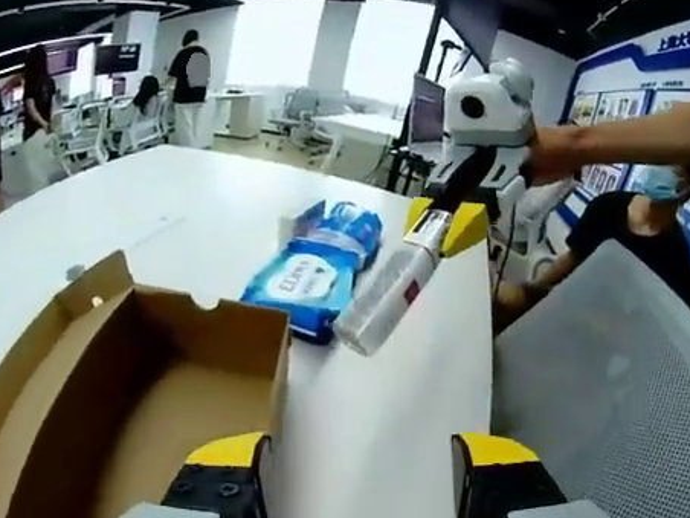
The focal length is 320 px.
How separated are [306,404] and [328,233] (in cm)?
26.8

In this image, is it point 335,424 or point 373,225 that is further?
point 373,225

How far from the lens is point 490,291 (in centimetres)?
52.2

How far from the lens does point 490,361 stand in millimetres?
365

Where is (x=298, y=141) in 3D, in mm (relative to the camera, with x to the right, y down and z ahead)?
(-682, -1710, 4431)

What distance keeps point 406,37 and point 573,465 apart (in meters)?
5.294

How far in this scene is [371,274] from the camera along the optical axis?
490 mm

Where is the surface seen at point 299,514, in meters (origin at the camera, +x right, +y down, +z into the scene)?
(-0.038, 0.190, 0.186)

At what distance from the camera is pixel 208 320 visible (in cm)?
25.9

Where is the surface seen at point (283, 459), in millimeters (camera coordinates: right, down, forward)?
(-54, 163, 226)

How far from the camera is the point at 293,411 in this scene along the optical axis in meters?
0.270

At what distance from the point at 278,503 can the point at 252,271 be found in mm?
318

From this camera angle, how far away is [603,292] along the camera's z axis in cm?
26.7

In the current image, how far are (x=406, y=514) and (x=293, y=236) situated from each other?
0.396m

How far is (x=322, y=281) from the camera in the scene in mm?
394

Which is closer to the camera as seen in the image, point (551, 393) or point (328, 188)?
point (551, 393)

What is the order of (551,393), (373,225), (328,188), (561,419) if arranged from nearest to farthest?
(561,419), (551,393), (373,225), (328,188)

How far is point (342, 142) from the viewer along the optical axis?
2.541 m

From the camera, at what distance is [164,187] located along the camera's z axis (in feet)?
2.248

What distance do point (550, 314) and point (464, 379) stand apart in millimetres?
136

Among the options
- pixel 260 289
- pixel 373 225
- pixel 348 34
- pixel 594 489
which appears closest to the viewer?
pixel 594 489

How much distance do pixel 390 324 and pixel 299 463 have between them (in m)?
0.144

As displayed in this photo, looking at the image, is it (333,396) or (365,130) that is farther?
(365,130)
